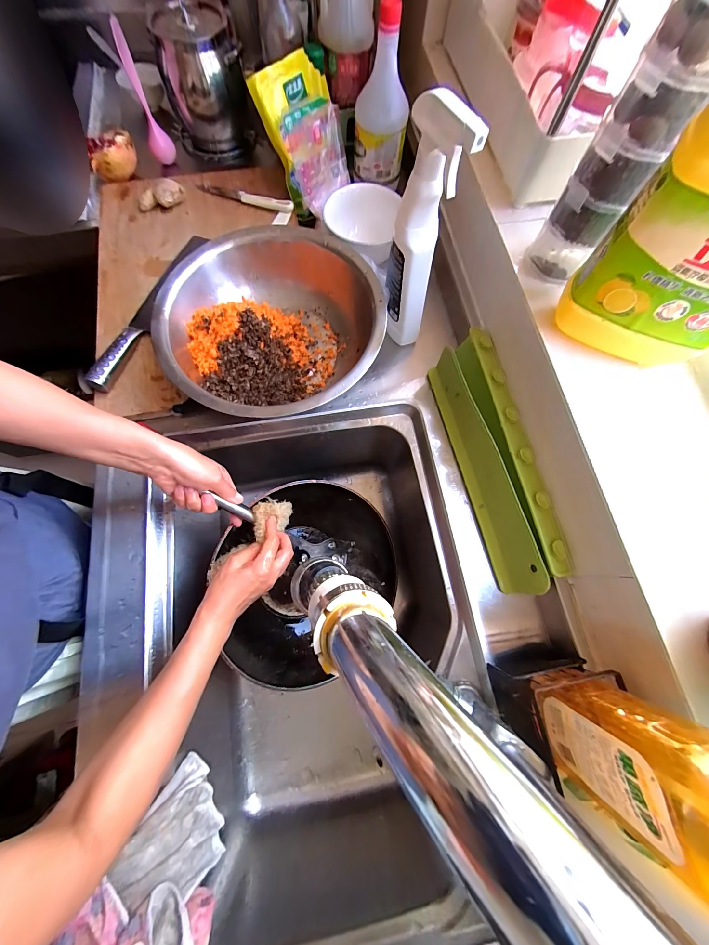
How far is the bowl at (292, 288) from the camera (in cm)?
45.3
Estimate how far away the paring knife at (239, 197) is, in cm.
57.4
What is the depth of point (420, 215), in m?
0.371
